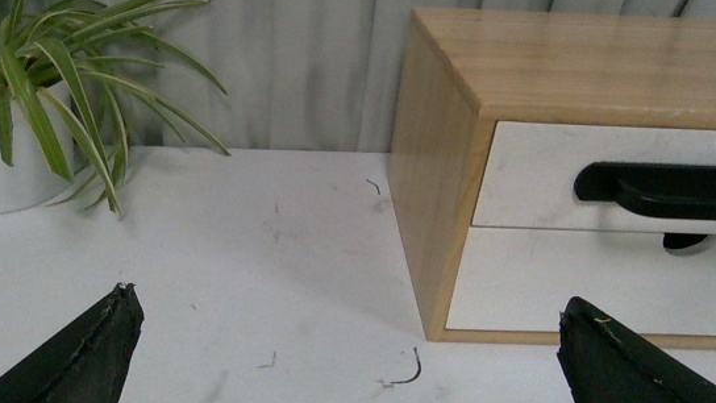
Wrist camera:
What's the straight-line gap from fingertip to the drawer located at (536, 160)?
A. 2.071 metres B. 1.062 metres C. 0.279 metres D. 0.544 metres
C. 0.279 metres

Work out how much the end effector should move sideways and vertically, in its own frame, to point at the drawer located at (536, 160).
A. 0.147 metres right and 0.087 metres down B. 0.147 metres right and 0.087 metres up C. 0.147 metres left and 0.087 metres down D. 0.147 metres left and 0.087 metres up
A. 0.147 metres right and 0.087 metres down

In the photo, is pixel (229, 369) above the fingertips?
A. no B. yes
A. no

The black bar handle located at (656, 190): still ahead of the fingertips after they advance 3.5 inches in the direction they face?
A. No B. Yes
B. Yes

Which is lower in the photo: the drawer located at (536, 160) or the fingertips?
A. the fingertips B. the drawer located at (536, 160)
A. the fingertips

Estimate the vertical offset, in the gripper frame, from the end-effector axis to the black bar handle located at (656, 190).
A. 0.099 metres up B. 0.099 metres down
B. 0.099 metres down

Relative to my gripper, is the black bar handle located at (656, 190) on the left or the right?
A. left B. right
B. right

